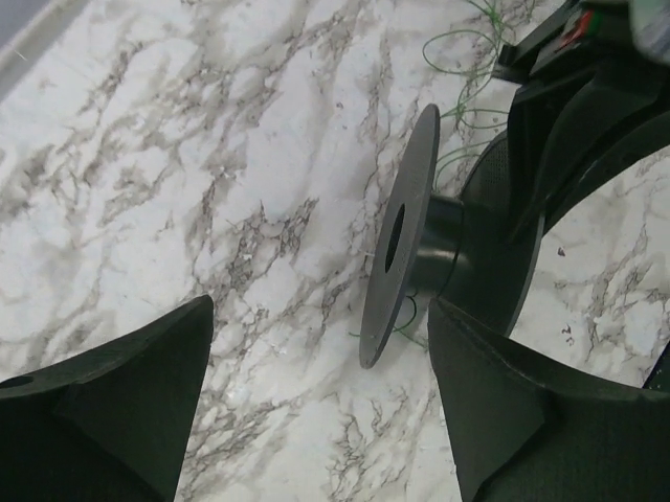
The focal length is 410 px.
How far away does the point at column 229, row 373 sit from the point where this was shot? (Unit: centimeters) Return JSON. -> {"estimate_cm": 39.7}
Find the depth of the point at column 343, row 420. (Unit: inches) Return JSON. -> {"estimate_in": 15.6}
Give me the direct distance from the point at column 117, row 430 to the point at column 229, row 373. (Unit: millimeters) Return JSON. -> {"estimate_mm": 329}
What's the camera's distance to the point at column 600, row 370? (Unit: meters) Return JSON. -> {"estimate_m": 0.409}
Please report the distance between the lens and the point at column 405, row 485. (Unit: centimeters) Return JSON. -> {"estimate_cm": 39.0}
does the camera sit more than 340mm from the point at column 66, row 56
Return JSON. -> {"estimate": true}
